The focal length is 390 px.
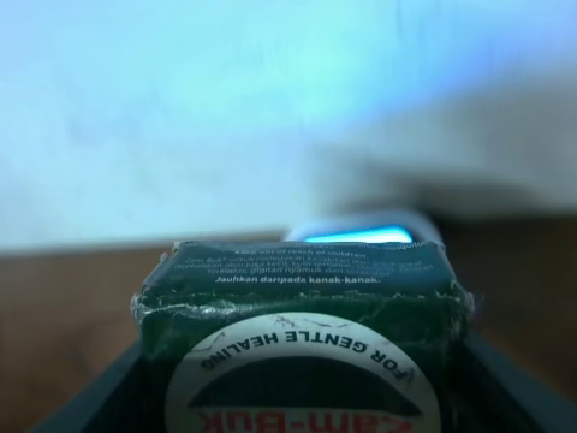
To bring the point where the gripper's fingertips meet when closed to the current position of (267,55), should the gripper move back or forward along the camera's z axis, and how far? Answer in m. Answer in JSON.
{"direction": "forward", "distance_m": 0.089}

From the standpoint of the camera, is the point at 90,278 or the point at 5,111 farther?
the point at 90,278

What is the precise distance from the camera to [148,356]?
7.1 cm

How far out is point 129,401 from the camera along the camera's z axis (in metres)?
0.072

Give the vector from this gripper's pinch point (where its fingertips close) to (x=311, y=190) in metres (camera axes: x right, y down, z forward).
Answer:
(0.016, -0.052, 0.177)

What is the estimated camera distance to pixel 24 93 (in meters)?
0.231

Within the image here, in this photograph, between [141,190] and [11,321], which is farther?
[11,321]

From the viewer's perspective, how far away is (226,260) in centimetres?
7.8

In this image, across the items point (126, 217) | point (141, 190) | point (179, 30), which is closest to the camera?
point (179, 30)

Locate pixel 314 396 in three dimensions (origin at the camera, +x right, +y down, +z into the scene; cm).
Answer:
(0.5, 3.2, 6.9)

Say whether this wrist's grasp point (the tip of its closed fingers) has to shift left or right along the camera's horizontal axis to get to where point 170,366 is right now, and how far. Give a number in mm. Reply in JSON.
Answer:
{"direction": "left", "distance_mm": 21}

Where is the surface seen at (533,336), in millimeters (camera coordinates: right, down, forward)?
(148, 72, 234)

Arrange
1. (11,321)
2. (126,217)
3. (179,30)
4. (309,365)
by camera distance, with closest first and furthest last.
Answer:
(309,365) → (179,30) → (126,217) → (11,321)

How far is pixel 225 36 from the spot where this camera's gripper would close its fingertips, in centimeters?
14.6

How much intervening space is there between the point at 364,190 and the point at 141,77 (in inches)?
5.98

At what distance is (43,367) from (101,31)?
12.62 inches

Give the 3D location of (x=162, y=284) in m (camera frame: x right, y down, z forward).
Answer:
(-0.023, 0.012, 0.070)

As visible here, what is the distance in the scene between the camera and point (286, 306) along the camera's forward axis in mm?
66

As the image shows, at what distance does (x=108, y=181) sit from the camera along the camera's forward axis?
294 millimetres

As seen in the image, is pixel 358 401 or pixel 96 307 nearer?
pixel 358 401

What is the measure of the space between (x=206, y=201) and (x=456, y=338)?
0.255 m

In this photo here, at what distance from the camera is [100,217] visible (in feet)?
1.137

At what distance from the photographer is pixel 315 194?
0.903ft

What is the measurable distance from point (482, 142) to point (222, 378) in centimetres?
18.9

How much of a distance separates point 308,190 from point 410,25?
0.133m

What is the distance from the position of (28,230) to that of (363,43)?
0.389m

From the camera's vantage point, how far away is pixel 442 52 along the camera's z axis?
16.6 centimetres
